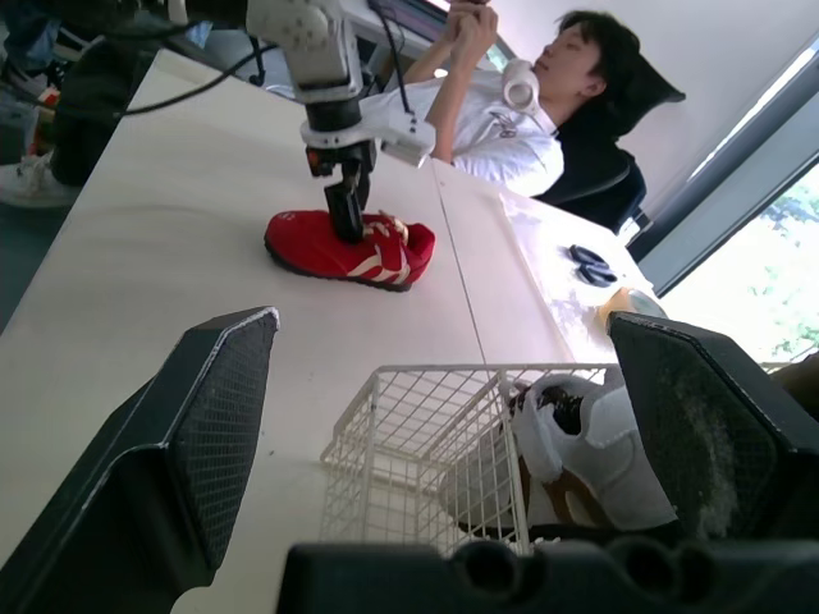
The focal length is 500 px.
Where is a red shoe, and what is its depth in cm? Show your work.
Location: (390, 259)
Endpoints: (267, 231), (428, 259)
Span in the image = sqrt((428 - 267)^2 + (259 - 231)^2) = 163 px
Physical span ≈ 14.5 cm
Depth = focal length * physical span / span in the image = 500 * 14.5 / 163 = 44.5 cm
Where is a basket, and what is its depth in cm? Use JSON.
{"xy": [419, 459], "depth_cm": 34.5}
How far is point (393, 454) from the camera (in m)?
0.34
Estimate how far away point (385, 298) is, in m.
0.46
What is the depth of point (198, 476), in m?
0.07
